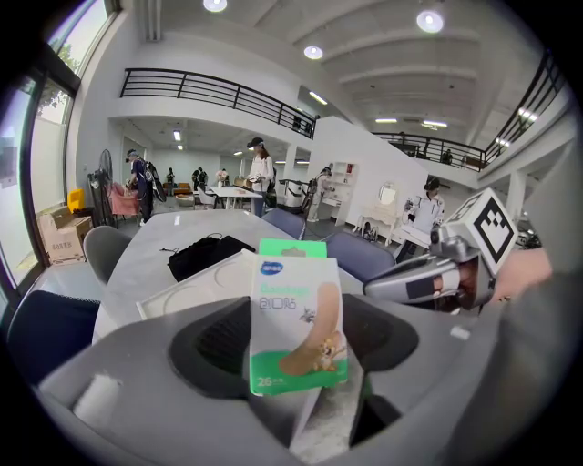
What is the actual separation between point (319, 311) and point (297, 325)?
0.018m

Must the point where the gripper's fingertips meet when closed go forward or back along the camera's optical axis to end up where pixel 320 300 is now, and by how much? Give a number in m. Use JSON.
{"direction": "back", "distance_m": 0.019}

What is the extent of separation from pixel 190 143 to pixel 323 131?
15.035 ft

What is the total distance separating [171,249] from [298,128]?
4918 mm

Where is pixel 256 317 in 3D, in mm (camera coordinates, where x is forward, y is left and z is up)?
(83, 26, -58)

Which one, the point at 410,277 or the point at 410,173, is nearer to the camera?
the point at 410,277

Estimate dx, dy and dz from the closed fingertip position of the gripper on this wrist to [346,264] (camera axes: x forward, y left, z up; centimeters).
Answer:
(40.9, -20.0, -7.5)

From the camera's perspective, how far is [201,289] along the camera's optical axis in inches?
7.66

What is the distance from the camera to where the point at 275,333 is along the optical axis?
0.080 meters

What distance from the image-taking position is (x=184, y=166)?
3.914m

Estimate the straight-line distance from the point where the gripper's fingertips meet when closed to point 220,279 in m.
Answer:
0.188

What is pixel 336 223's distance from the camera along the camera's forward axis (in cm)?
383.8

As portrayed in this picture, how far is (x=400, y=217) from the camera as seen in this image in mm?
2929

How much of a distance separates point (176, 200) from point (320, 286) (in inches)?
208.30

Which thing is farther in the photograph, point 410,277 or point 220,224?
point 220,224

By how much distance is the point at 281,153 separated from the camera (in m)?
4.521

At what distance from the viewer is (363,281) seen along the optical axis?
46.0cm

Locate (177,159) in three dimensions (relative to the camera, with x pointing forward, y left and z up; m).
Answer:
(3.688, 4.178, 2.602)

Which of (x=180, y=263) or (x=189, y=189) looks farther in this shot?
(x=189, y=189)

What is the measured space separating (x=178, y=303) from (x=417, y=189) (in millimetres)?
4171

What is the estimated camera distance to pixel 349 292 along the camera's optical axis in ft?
1.133

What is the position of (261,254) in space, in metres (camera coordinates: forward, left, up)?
(0.102, 0.024, -0.017)

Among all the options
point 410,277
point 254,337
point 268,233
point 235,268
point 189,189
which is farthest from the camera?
point 189,189

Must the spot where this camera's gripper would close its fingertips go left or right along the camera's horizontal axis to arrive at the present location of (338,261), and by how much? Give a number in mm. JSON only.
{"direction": "right", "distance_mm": 173}

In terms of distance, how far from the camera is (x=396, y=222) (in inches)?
117.69

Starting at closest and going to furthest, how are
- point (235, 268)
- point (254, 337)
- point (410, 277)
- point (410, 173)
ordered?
point (254, 337)
point (410, 277)
point (235, 268)
point (410, 173)

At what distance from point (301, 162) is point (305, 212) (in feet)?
7.534
